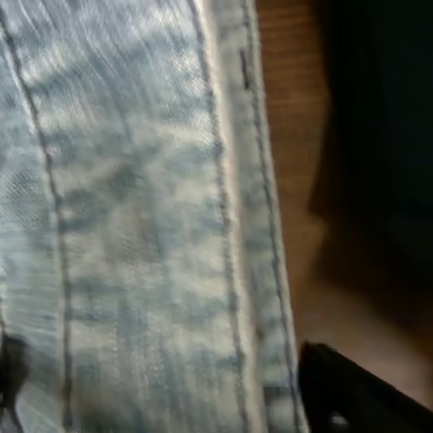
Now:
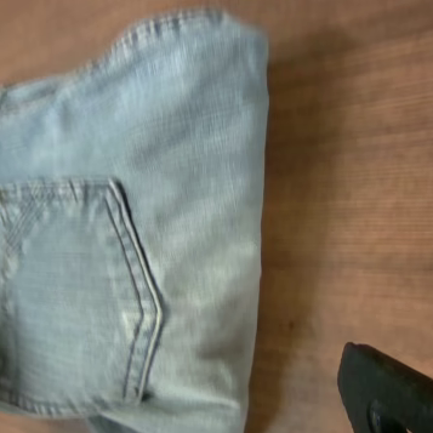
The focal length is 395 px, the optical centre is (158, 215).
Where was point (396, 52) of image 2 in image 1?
out of view
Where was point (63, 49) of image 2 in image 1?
out of view
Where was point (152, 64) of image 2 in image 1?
out of view
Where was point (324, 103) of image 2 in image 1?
out of view
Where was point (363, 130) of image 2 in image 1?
out of view
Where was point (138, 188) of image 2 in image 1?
out of view
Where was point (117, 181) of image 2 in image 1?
out of view
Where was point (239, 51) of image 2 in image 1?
out of view
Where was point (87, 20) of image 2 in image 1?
out of view
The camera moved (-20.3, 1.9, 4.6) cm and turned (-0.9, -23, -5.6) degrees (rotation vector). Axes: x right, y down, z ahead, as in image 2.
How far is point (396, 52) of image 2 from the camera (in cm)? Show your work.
In image 1: out of view, so can't triangulate
Estimated depth ~ 16.9 cm
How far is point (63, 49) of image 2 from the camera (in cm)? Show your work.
In image 1: out of view, so can't triangulate
Estimated depth ~ 28.1 cm
